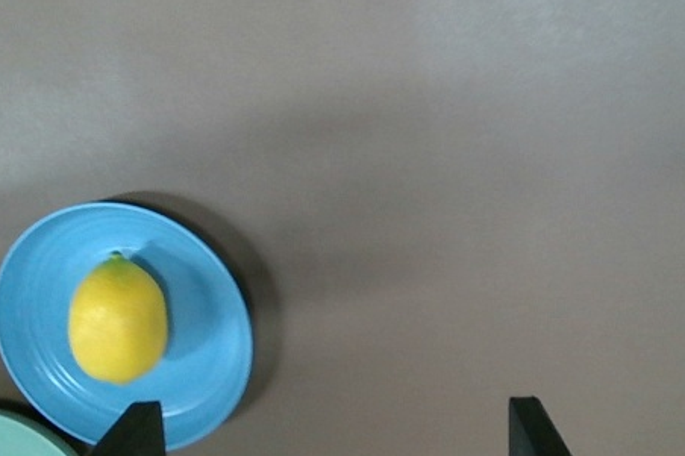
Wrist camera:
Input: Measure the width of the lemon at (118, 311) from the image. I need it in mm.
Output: About 71 mm, judging by the image.
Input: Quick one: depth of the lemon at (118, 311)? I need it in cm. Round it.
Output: Its depth is about 39 cm.
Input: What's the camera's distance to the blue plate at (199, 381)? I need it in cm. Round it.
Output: 44 cm, roughly.
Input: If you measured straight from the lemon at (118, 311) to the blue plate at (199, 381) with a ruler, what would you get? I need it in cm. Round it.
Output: approx 9 cm
